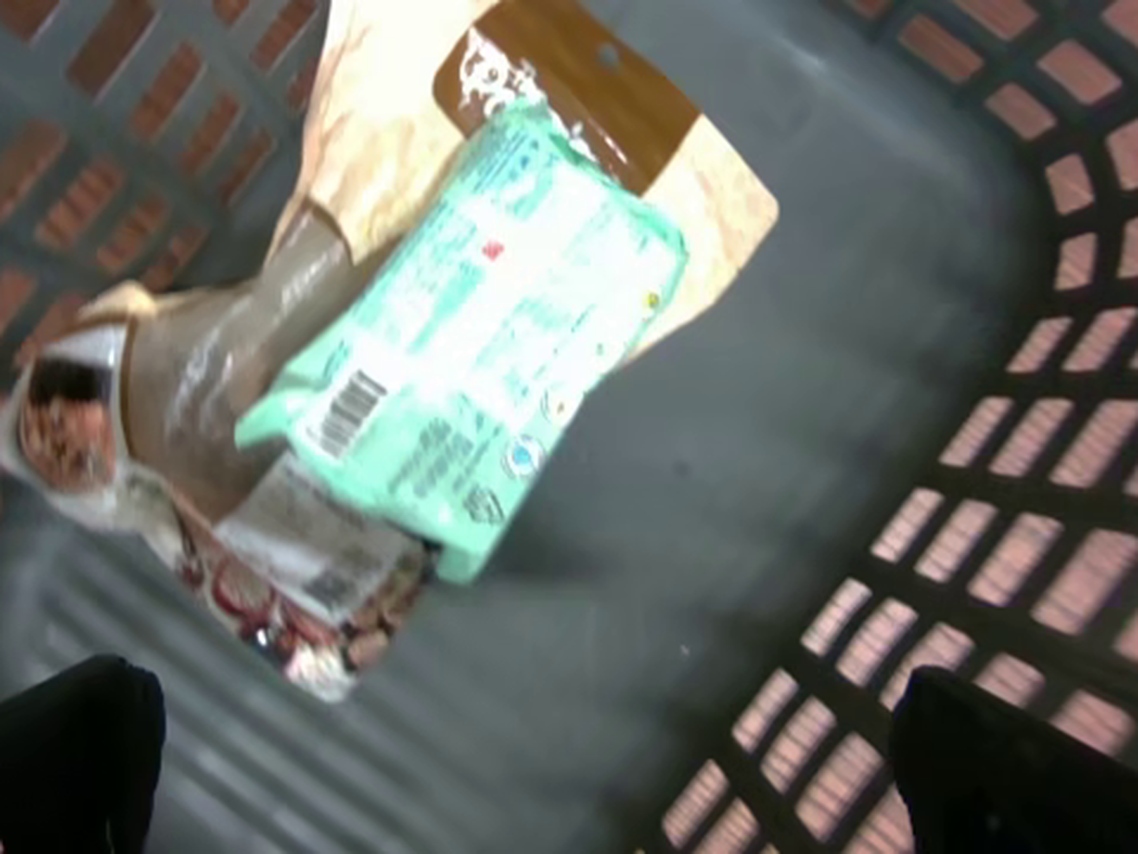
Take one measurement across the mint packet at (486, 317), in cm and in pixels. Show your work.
True size: about 11.5 cm
Edges: (354, 503), (594, 165)
Apparent size = sqrt((594 - 354)^2 + (503 - 165)^2) = 415 px
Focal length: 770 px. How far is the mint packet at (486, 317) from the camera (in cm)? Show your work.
Distance from the camera = focal length * true size / apparent size = 770 * 11.5 / 415 = 21.3 cm
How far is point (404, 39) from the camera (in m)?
0.215
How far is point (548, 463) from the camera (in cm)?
26.5
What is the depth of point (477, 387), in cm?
21.2
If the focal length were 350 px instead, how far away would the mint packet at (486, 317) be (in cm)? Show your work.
Distance from the camera = focal length * true size / apparent size = 350 * 11.5 / 415 = 9.7 cm
